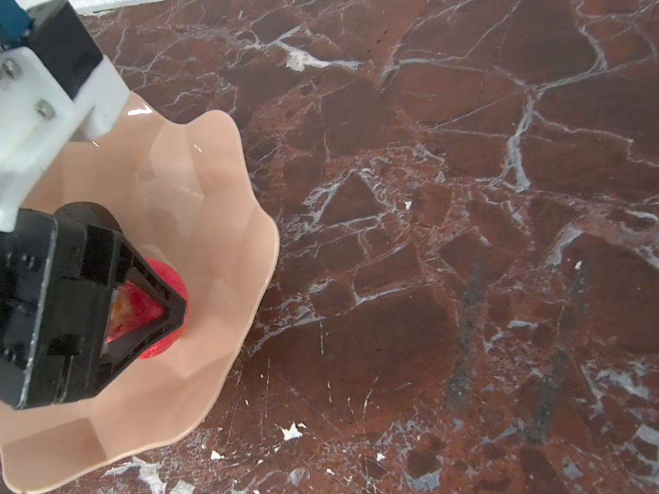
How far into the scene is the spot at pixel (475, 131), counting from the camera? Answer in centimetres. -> Close to 33.3 centimetres.
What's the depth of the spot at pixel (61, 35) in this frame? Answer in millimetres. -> About 146 millimetres from the camera.
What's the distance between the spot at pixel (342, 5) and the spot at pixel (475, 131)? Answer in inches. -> That's roughly 6.8 inches.
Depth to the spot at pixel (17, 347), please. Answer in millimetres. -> That's 121 millimetres.
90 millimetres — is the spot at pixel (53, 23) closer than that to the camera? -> Nope.
